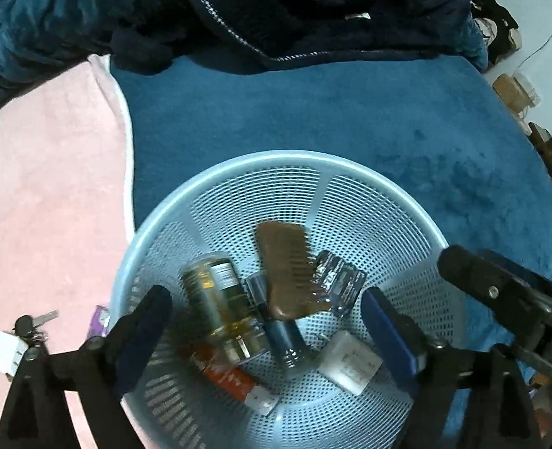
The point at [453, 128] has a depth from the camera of 30.8 cm.
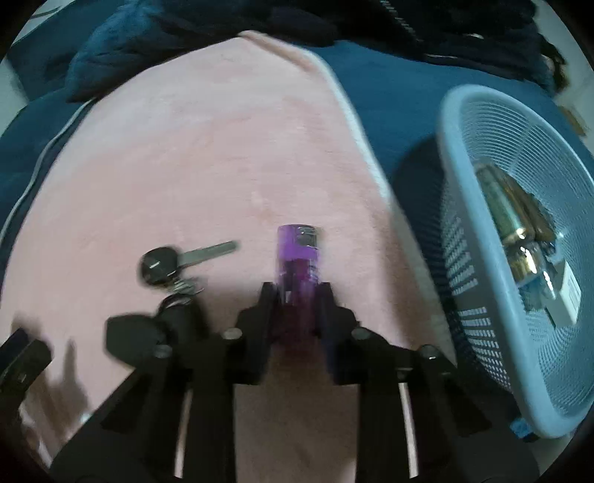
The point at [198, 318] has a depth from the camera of 11.4 cm.
